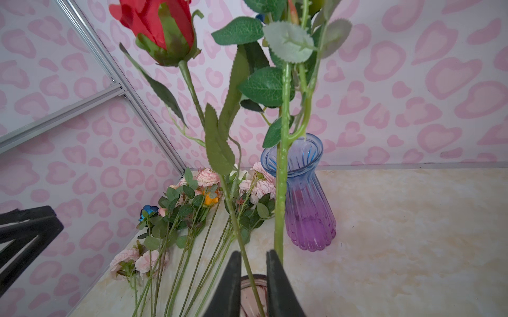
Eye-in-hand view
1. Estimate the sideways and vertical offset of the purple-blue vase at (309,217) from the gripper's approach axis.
The gripper should go 10.5 centimeters right and 14.1 centimeters down.
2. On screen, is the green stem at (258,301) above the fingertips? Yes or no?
No.
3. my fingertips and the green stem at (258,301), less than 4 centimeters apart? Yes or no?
No.
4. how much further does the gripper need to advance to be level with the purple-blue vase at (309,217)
About 17.6 centimeters along the axis.
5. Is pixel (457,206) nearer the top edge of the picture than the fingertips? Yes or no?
Yes.
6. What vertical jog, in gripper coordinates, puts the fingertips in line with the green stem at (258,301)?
The up/down offset of the green stem at (258,301) from the tool axis, in the gripper's frame, is 9.6 centimeters down.
